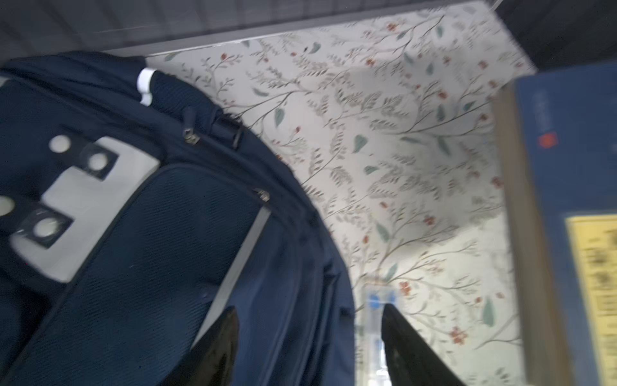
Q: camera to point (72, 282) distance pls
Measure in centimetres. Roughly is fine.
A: 15 cm
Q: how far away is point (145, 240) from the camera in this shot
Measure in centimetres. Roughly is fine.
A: 17 cm
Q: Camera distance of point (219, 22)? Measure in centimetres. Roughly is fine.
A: 34 cm
